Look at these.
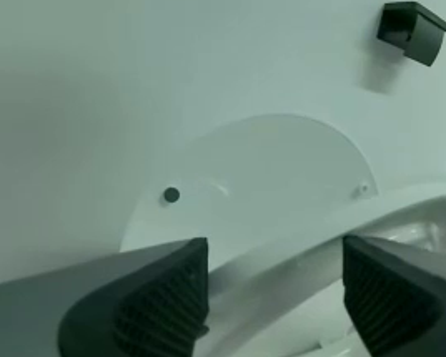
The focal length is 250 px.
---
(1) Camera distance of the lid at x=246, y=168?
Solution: 26.9 centimetres
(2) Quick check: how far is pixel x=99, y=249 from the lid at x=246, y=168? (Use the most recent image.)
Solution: 55.3 centimetres
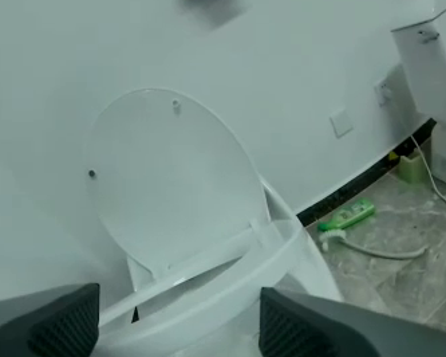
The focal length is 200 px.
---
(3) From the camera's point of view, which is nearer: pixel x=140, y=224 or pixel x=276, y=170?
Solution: pixel x=140, y=224
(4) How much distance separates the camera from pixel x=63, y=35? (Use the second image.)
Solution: 48.4 centimetres
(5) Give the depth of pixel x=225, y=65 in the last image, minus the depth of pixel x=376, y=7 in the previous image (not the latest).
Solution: 18.0 centimetres
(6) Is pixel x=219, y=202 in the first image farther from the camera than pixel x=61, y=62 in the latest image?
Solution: no
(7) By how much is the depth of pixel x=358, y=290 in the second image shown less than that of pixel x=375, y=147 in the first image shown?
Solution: 10.0 centimetres
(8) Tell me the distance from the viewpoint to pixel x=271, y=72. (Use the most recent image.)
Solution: 65.9 centimetres
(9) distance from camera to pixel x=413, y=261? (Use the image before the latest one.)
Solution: 6.5 centimetres
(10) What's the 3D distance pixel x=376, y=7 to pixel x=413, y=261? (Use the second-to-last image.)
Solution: 67.5 centimetres
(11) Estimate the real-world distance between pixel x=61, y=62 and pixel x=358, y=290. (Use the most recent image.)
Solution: 127.6 centimetres
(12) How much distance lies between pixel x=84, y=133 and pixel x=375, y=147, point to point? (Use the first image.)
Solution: 77.3 centimetres
